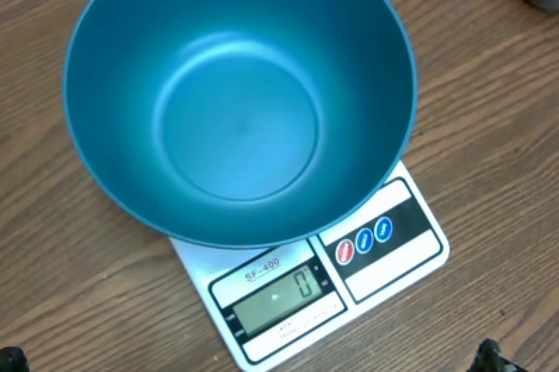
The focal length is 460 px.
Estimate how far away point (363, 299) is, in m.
0.279
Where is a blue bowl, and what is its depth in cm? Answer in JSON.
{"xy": [243, 86], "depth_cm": 29.0}
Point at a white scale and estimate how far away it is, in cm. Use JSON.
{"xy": [286, 291], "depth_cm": 27.6}
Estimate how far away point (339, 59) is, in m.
0.270
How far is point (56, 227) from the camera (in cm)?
29.8
